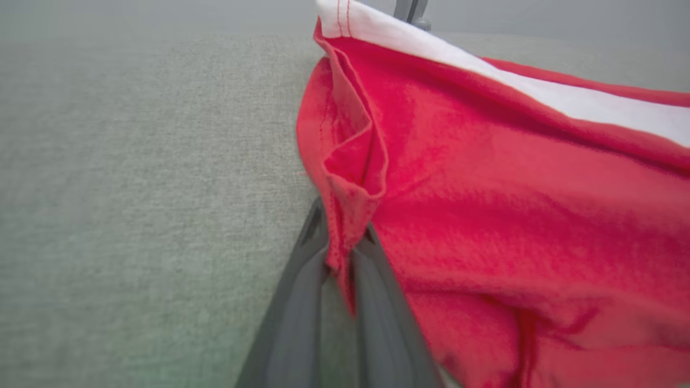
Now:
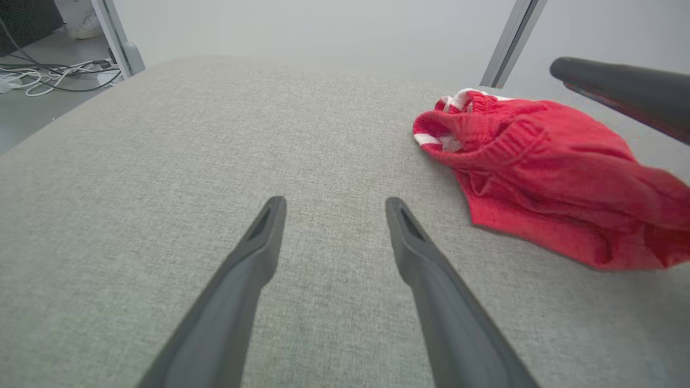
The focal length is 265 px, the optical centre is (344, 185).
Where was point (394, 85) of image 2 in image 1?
[242, 80]
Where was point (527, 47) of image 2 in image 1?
out of view
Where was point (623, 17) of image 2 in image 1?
out of view
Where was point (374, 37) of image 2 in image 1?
out of view
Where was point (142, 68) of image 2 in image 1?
out of view
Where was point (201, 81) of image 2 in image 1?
out of view
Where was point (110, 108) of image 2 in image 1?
out of view
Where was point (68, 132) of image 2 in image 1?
out of view
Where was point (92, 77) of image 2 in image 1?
out of view
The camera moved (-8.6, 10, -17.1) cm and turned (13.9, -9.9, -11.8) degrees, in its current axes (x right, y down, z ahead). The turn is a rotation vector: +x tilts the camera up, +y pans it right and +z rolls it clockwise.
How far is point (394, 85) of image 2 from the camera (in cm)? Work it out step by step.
In image 1: (242, 80)
Lens distortion: small
Corrected for the turn = (242, 80) rotated by (-13.9, 9.9, 11.8) degrees = (311, 140)
Disparity in x = 311 - 394 = -83 px
Pixels from centre = 311 - 344 = -33 px
Depth = (focal length * move right - pixels from centre * move ahead) / disparity = (265 * (-8.6) - (-33) * (-17.1)) / (-83) = (-2279 - 564.3) / (-83) = -2843.3 / (-83) = 34.3 cm
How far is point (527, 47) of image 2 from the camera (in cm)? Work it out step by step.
In image 1: out of view, so can't triangulate
Depth: about 59.7 cm
